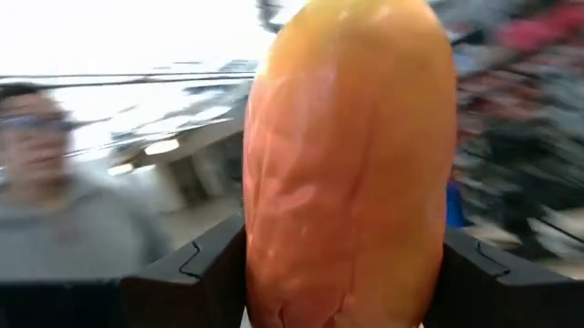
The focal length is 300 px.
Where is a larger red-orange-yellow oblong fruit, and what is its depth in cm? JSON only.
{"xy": [349, 138], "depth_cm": 6.1}
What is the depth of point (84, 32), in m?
2.751
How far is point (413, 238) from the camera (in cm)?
6.6
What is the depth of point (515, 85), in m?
1.882
